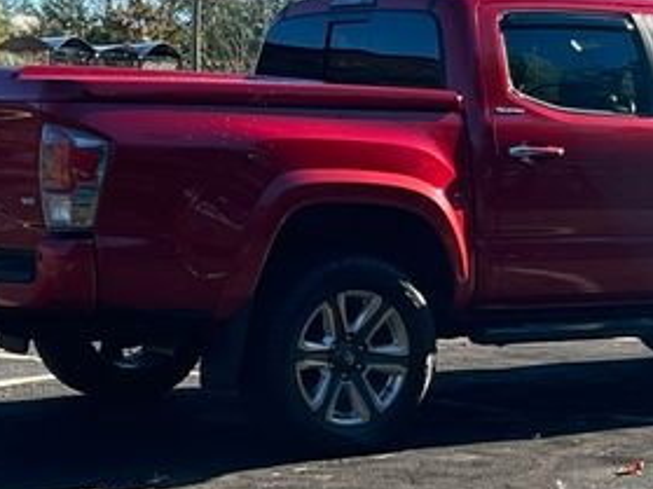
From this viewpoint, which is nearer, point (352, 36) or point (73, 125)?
point (73, 125)

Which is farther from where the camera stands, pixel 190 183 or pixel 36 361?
pixel 36 361

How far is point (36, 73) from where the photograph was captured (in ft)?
21.7

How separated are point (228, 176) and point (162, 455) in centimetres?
134

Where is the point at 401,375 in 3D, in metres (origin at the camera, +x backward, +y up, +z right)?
(-7.27, -0.56, 0.32)

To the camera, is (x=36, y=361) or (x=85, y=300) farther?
(x=36, y=361)

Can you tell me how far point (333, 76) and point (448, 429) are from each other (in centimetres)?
185

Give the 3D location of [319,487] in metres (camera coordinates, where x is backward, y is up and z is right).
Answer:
(-6.62, -0.95, -0.03)

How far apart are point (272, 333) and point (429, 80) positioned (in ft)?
4.94

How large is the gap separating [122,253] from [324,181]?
881mm

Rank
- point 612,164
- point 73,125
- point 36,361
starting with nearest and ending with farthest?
point 73,125 < point 612,164 < point 36,361

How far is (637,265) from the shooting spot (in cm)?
783

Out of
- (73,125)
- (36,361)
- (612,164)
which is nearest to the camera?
(73,125)

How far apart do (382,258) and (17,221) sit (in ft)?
5.20

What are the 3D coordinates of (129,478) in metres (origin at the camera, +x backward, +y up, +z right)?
(-6.81, -0.93, -0.78)

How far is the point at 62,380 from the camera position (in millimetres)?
8500

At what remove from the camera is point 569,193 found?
7.60 meters

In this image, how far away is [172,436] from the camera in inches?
305

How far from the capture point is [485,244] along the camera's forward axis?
7.47 m

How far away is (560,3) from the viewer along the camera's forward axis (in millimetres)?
7935

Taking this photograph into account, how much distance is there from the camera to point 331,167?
694 centimetres

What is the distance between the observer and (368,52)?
8156 mm

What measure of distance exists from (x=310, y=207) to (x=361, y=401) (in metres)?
0.89
